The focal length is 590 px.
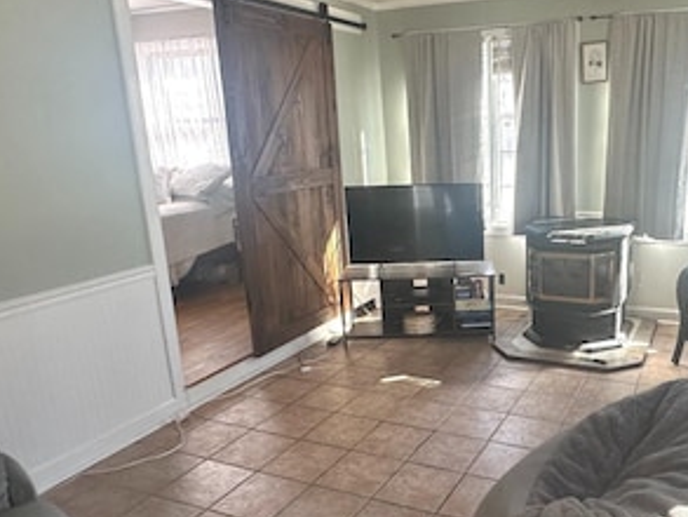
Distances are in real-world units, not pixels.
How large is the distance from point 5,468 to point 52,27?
1.85 meters

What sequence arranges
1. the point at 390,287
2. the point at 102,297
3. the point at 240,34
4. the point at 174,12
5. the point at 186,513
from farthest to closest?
the point at 174,12, the point at 390,287, the point at 240,34, the point at 102,297, the point at 186,513

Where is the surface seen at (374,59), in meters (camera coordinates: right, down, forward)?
(0.32, -1.65, 5.03)

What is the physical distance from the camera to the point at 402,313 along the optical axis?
4478 mm

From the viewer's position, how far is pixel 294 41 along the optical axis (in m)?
4.19

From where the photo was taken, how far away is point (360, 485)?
2.64 m

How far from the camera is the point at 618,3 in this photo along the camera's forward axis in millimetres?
3912

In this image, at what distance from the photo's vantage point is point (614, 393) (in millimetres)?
3142

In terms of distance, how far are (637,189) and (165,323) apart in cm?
320

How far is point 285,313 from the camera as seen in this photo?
4247 millimetres

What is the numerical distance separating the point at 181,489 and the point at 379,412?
102cm

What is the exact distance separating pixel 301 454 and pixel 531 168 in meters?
2.71

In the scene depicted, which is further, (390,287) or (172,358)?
(390,287)

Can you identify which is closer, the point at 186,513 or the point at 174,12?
the point at 186,513

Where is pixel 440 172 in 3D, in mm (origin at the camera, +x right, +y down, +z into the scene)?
(835, -702, 4823)

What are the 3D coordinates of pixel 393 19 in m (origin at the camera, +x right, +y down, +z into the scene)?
(0.46, -1.95, 4.93)

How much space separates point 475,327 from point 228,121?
7.03 feet

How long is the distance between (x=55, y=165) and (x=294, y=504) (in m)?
1.80

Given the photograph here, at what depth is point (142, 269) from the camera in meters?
3.36

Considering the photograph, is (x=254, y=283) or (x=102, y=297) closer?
(x=102, y=297)

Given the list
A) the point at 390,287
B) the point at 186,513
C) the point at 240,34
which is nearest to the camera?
the point at 186,513

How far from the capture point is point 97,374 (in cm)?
320

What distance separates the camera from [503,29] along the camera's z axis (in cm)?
442
